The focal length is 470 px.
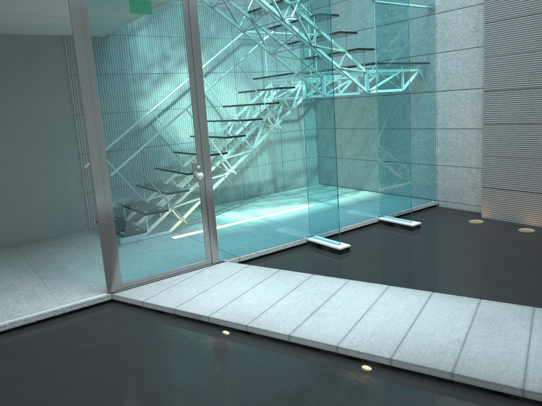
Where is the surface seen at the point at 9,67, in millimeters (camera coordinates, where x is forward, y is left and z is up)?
(4420, 2466, 1121)

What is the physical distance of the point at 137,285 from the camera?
3.30 meters

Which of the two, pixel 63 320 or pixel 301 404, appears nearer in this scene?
pixel 301 404

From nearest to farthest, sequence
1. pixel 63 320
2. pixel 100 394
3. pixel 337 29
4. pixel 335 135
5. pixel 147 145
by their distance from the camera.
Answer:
pixel 100 394 → pixel 63 320 → pixel 147 145 → pixel 335 135 → pixel 337 29

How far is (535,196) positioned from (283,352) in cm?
306

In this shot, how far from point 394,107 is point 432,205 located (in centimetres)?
141

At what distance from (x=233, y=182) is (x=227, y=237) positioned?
1.42 ft

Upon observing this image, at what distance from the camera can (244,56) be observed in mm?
3622

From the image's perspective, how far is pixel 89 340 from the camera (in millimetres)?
2663

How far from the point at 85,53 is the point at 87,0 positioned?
32cm

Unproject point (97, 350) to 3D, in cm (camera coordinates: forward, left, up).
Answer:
(255, 94, -89)

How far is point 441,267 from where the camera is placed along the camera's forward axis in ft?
11.2

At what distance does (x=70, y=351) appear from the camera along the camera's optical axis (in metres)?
2.56

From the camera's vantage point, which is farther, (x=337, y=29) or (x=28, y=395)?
(x=337, y=29)

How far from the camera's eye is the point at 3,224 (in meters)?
4.53

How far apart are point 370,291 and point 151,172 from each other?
1.68m

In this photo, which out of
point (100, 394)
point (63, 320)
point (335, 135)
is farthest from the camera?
point (335, 135)

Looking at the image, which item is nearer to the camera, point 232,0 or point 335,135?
point 232,0

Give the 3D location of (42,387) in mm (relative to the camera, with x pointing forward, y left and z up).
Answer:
(2227, 1087, -955)

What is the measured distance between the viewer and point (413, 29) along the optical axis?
476 centimetres

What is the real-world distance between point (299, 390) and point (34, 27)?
3.82m

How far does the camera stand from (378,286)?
3.01 metres

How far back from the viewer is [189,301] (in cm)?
297
